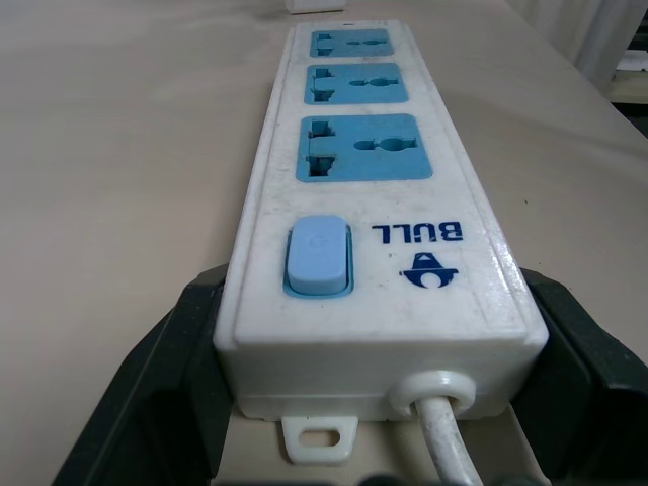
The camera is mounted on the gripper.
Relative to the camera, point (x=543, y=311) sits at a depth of 2.8 inches.
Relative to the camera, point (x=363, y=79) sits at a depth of 5.5 inches.
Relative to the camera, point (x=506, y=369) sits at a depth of 2.8 inches.
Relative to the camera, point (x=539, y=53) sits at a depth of 10.0 inches.
